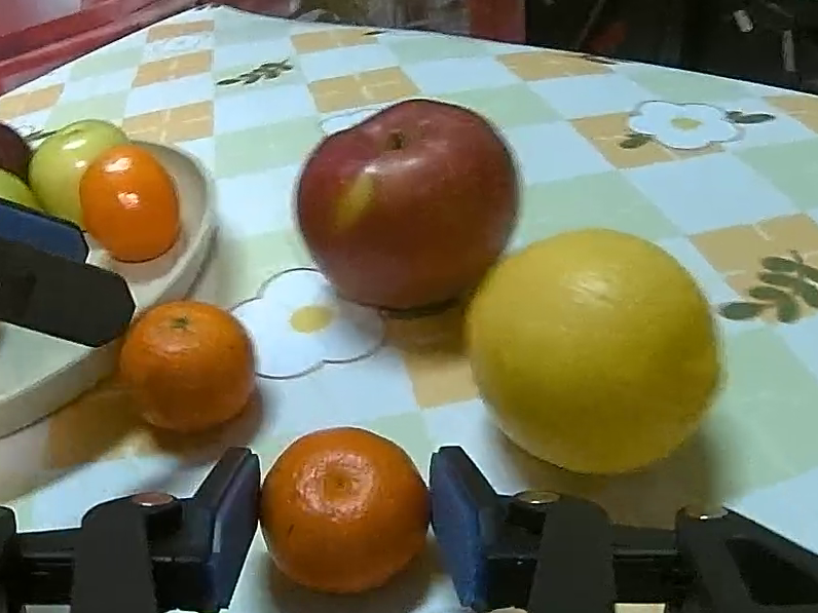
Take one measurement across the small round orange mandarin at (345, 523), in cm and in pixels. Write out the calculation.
Actual size ≈ 3.2 cm
Opposite edges: (345, 427), (345, 595)
Size in the image = 595 - 427 = 168 px
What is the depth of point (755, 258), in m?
0.236
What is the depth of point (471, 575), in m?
0.100
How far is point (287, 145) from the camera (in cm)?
36.7
